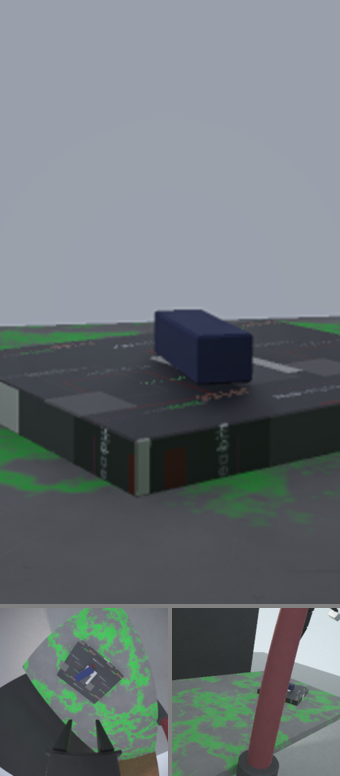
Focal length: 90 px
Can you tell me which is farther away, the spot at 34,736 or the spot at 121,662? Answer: the spot at 34,736
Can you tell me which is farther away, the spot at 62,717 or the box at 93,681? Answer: the spot at 62,717
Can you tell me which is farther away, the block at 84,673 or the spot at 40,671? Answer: the spot at 40,671
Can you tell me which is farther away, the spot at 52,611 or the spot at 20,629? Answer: the spot at 20,629
